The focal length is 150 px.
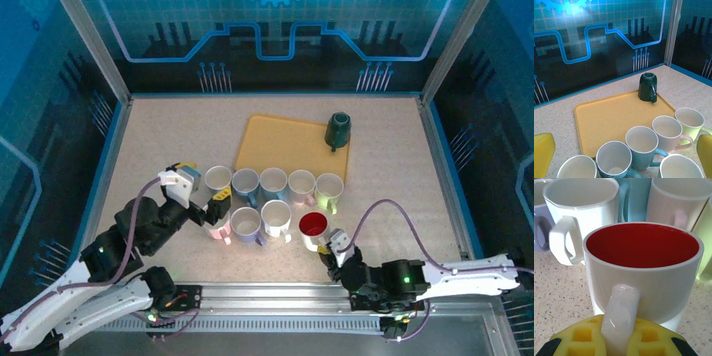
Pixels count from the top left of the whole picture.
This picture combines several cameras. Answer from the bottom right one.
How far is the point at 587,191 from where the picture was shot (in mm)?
191

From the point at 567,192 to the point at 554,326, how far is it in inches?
6.66

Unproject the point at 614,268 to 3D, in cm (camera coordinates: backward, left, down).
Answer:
(-7.3, 0.5, 0.1)

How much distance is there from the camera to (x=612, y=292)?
0.252 ft

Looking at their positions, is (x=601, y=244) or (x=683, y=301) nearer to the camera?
(x=683, y=301)

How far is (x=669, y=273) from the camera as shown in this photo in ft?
0.237

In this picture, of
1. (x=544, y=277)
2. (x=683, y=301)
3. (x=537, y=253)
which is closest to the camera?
(x=683, y=301)

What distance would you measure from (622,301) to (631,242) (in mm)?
73

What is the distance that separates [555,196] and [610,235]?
101 millimetres

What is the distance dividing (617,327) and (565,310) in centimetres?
14.7

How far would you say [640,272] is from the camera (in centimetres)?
7.1

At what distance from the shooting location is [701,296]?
0.690 ft

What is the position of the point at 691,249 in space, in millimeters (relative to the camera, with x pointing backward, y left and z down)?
(-103, -47, -12)

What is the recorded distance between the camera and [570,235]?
0.164 metres

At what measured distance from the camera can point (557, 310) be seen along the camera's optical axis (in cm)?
18.5

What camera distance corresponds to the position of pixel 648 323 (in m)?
0.077

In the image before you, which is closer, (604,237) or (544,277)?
(604,237)
